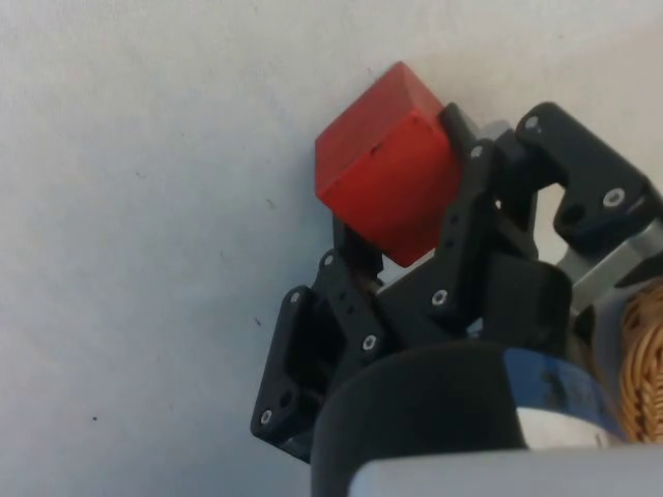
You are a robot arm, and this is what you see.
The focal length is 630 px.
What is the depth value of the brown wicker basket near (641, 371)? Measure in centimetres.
approx. 27.1 centimetres
